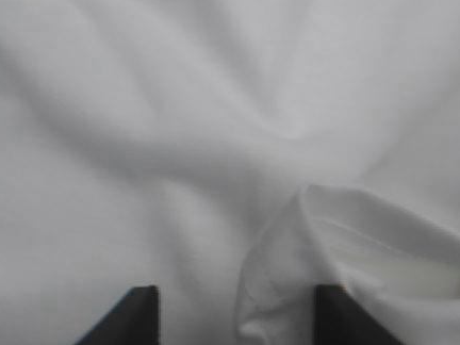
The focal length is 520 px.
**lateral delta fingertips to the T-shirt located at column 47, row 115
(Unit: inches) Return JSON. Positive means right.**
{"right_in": -2.7}

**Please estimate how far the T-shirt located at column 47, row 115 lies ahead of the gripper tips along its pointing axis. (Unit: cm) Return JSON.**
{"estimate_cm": 9.0}

